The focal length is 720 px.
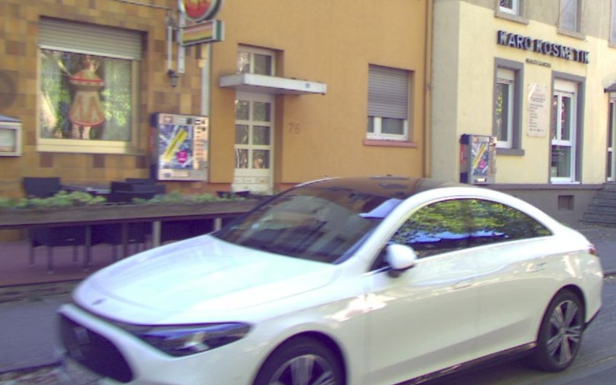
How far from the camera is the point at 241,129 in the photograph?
41.8 feet

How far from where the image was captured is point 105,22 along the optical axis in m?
10.8

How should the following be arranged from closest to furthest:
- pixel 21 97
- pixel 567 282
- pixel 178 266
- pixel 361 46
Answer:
1. pixel 178 266
2. pixel 567 282
3. pixel 21 97
4. pixel 361 46

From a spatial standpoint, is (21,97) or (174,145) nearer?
(21,97)

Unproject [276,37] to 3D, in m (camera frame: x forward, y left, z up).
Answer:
(12.86, 0.56, 2.68)

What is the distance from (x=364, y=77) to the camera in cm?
1434

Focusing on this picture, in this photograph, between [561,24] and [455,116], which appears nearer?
[455,116]

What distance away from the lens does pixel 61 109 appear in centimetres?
1060

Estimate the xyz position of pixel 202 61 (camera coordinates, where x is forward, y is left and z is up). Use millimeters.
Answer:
(11167, 1660, 1972)

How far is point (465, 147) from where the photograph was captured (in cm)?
1521

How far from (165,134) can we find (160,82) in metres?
0.85

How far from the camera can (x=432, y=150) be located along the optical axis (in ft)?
51.5

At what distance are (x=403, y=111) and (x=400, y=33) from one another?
5.23 ft

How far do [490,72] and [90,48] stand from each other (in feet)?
29.1

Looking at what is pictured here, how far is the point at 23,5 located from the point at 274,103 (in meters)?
4.82

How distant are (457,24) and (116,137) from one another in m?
7.80

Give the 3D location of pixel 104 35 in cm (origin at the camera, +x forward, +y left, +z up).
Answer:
(1096, 314, 232)

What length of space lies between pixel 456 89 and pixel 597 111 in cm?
587

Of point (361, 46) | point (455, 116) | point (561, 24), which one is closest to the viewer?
point (361, 46)

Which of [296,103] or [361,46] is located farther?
[361,46]

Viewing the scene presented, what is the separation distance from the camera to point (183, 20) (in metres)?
11.6

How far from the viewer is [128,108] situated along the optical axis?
11.5 metres

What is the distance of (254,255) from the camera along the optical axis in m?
4.45
